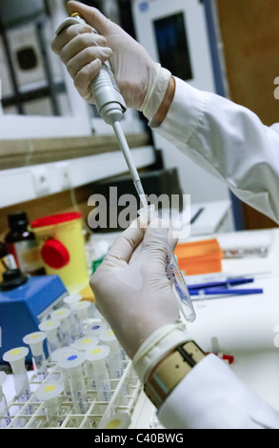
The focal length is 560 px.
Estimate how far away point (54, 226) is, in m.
0.886
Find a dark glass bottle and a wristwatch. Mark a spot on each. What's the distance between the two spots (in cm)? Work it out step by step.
Dark glass bottle: pixel (23, 245), depth: about 87.9 cm
Wristwatch: pixel (171, 371), depth: about 48.7 cm
Gap across the image: about 23.0 cm
Depth gap = 87.9 - 48.7 = 39.2 cm
Total distance = sqrt(gap across the image^2 + depth gap^2) = sqrt(23.0^2 + 39.2^2) = 45.4 cm
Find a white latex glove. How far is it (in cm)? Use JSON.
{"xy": [136, 286], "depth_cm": 53.3}
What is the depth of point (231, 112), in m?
0.764
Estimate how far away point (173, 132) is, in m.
0.778
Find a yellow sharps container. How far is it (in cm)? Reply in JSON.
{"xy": [63, 248], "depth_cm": 87.3}
